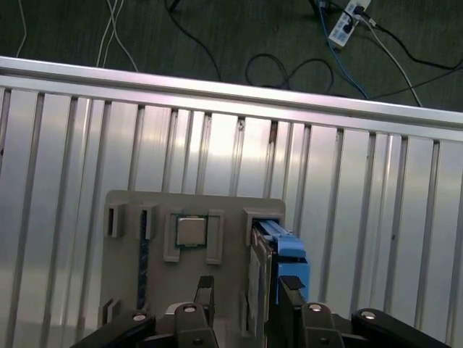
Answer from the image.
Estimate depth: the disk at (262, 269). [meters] It's 0.208 meters away.
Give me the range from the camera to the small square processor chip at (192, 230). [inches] Somewhere near 12.6 inches.
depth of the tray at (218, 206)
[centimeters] It's about 33.0 centimeters away.
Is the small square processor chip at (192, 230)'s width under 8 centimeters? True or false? True
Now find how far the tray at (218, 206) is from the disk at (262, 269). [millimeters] Estimated: 132 millimeters.
